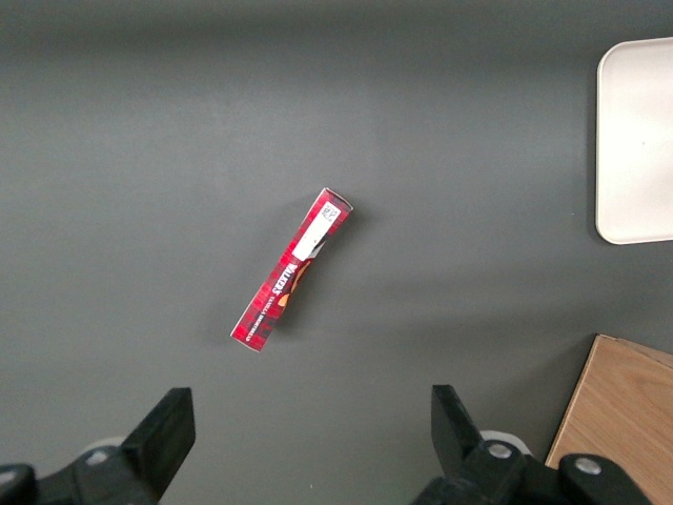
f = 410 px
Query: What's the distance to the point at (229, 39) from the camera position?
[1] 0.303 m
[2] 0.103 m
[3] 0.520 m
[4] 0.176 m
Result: 3
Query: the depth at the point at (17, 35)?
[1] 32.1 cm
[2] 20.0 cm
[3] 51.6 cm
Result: 3
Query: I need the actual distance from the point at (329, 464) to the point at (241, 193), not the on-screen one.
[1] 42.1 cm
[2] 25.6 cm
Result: 1
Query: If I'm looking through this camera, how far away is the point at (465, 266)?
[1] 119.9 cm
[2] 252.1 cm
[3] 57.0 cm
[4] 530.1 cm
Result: 3
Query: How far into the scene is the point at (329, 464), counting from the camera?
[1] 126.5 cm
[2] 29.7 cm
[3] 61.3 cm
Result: 3
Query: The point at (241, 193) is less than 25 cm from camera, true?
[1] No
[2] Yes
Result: 1
